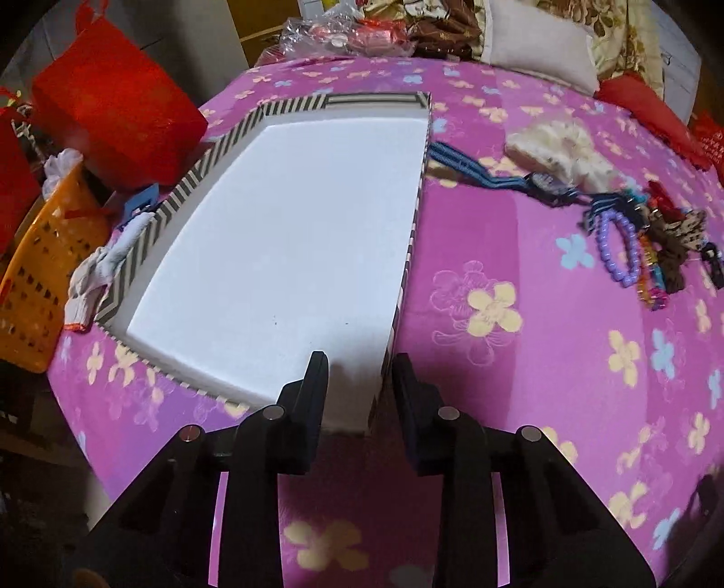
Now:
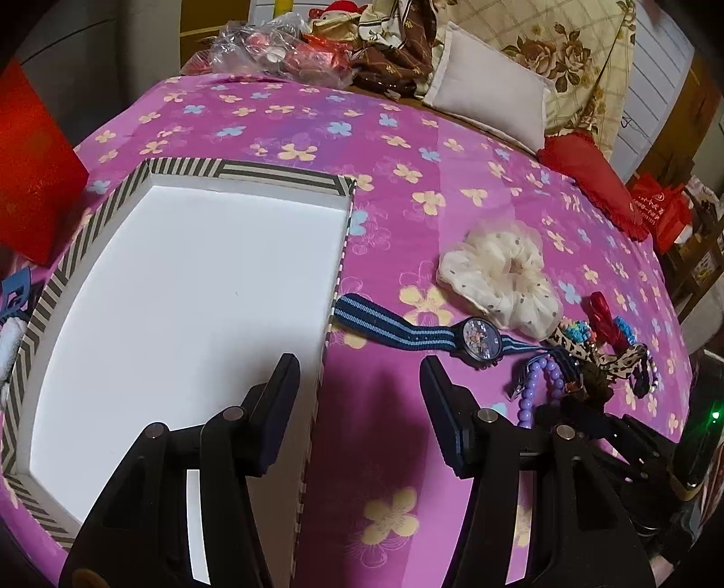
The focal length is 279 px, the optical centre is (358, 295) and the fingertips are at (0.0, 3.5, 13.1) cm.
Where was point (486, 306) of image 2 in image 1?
[547, 160]
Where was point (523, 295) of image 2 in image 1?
[578, 158]
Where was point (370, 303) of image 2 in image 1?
[457, 150]
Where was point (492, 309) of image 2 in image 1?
[552, 161]
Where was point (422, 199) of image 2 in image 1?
[488, 111]
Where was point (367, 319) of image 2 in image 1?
[456, 161]
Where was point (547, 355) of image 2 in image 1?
[612, 206]
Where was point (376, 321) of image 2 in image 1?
[461, 162]
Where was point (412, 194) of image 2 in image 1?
[479, 110]
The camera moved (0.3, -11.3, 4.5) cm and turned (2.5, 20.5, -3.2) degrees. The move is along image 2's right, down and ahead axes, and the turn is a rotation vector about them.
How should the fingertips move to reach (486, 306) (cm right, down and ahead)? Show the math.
Match in image 1: (547, 160)
Lens distortion: too large to triangulate
Depth by eye ≈ 19.4 cm
Right of the camera ≈ 9.6 cm
Down from the camera ≈ 0.8 cm
From the fingertips = (right, down, depth) − fingertips = (9.6, 0.8, 19.4) − (0.0, 3.5, 13.1) = (9.6, -2.7, 6.3) cm
Is that point where the fingertips would close? no
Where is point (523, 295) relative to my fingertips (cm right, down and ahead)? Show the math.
Match in image 1: (578, 158)
Lens distortion: too large to triangulate
Depth by eye ≈ 20.4 cm
Right of the camera ≈ 13.8 cm
Down from the camera ≈ -0.1 cm
From the fingertips = (right, down, depth) − fingertips = (13.8, -0.1, 20.4) − (0.0, 3.5, 13.1) = (13.8, -3.6, 7.3) cm
Is that point where the fingertips would close? no
